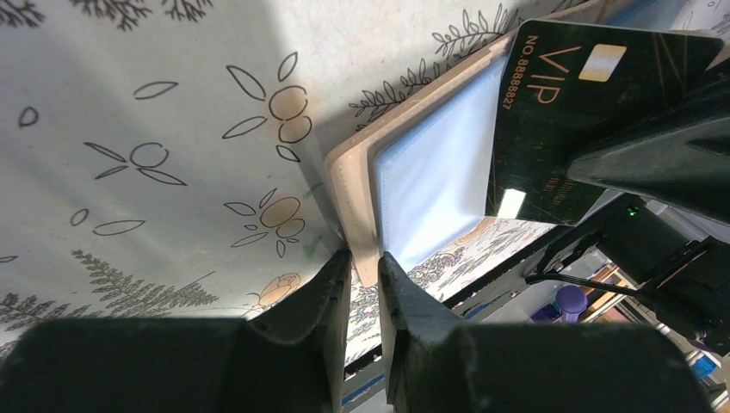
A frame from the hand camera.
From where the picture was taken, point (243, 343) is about 3.5 centimeters away.
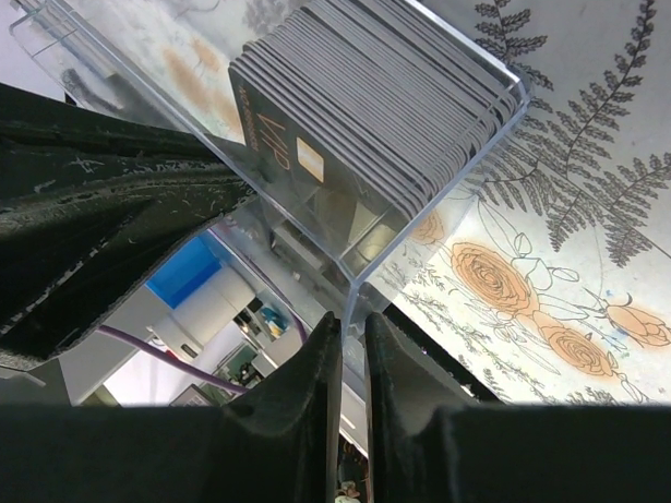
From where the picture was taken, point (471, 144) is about 9.9 centimeters away.
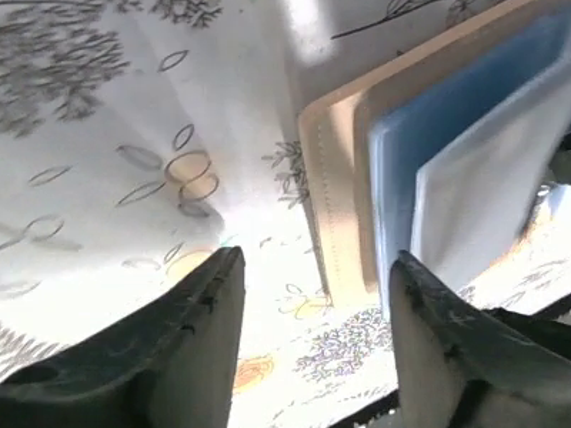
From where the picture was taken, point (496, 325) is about 9.4 centimeters away.
